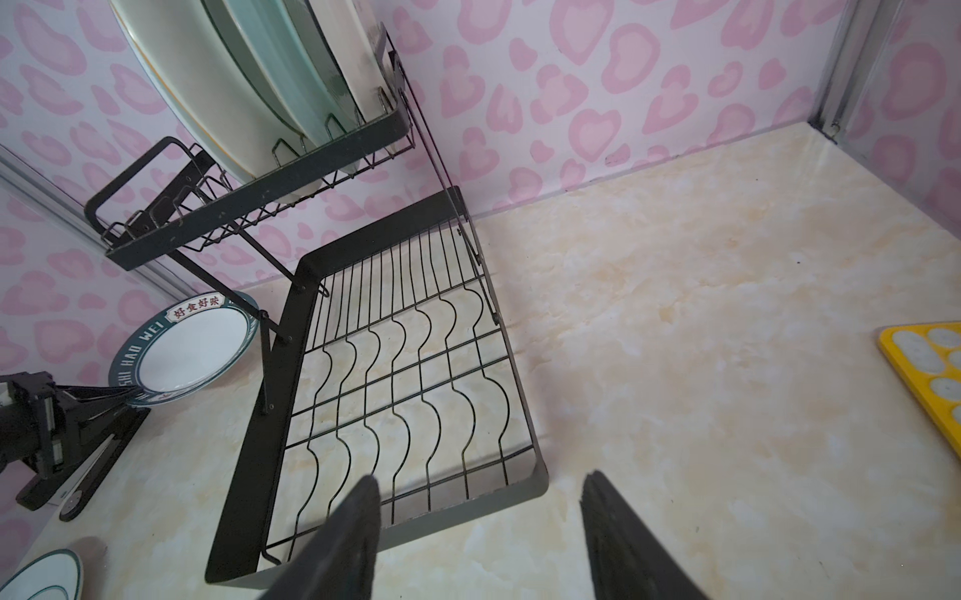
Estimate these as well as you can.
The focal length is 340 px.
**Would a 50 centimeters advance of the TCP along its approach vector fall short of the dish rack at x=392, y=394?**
no

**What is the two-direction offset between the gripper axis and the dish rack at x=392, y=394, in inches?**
It's 3.6 inches left and 6.7 inches down in the gripper's frame.

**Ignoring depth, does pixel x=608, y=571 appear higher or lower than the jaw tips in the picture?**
Pixel x=608, y=571 is lower in the picture.

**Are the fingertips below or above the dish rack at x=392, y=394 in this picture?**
In the picture, the fingertips are below the dish rack at x=392, y=394.

